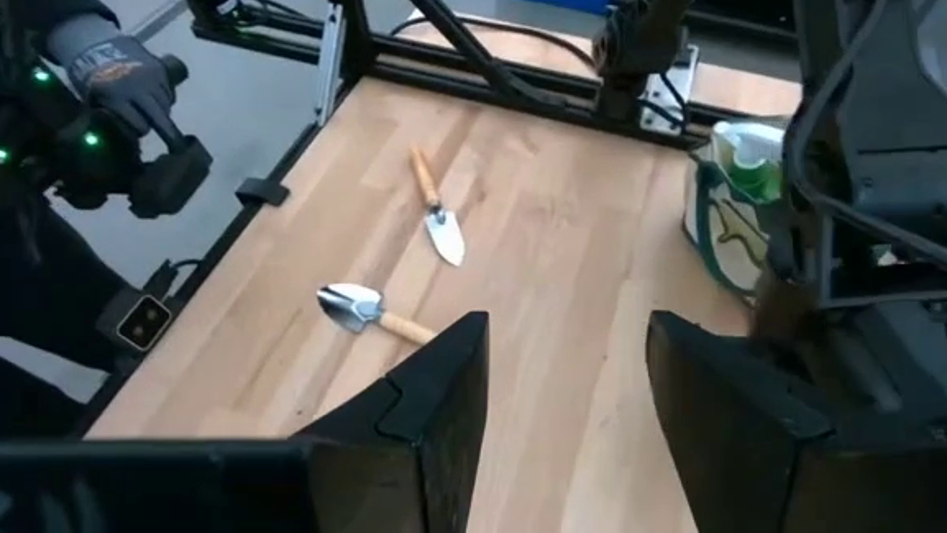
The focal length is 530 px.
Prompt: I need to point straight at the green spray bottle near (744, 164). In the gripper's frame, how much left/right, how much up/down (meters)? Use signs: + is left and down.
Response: (-0.195, 0.045)

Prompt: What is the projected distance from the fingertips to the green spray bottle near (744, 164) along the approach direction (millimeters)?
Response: 372

